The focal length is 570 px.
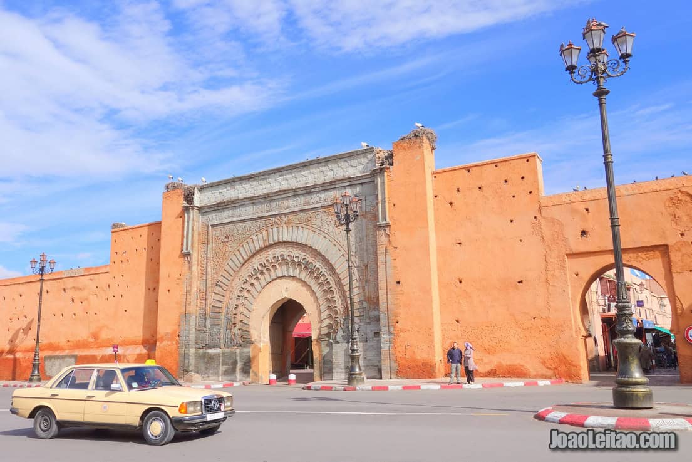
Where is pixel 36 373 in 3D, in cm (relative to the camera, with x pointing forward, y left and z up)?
(2050, 1106, -509)

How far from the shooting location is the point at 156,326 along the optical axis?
67.9 feet

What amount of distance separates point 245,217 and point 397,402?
34.8 ft

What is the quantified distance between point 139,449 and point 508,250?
36.3ft

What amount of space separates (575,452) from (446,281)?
10470 millimetres

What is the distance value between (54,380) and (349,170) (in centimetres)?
1135

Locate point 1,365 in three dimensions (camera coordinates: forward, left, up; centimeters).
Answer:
(2430, 1456, -567)

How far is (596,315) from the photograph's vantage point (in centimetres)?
2308

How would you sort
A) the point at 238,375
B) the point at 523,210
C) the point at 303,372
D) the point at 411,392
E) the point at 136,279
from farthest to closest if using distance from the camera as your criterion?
the point at 303,372
the point at 136,279
the point at 238,375
the point at 523,210
the point at 411,392

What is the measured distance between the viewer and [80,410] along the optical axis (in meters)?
6.77

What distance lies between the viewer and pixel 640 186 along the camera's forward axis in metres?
13.6

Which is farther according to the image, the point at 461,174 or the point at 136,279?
the point at 136,279

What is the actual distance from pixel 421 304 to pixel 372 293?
1516mm

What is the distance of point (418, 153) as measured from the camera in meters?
16.1

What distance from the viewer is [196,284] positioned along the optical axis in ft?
64.0

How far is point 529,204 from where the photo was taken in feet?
48.6

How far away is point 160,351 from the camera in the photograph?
19516 mm

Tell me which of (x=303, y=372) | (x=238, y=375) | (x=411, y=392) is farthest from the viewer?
(x=303, y=372)

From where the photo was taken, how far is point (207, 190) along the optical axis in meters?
20.3

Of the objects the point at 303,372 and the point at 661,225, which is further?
the point at 303,372

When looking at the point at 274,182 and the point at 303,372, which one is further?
the point at 303,372

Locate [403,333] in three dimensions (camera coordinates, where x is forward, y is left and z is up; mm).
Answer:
(15359, -1540, -2728)

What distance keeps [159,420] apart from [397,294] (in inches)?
391
